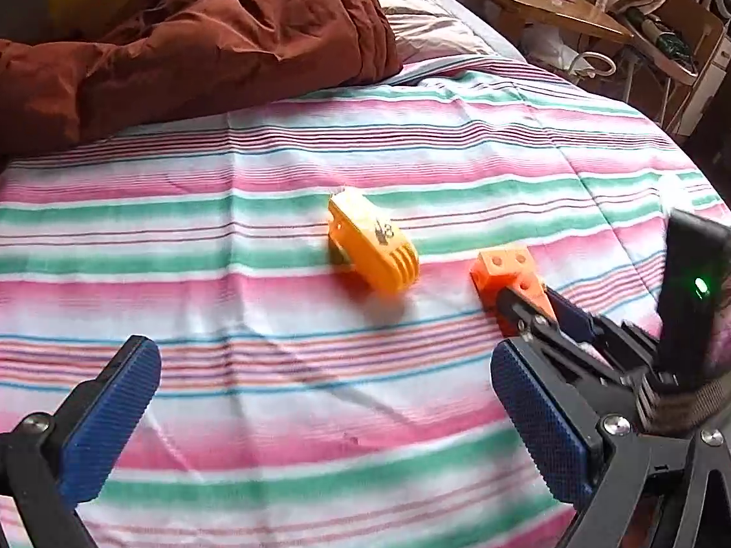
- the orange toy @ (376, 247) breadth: 35 mm.
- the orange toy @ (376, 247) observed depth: 225 mm.
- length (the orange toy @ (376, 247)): 73 mm.
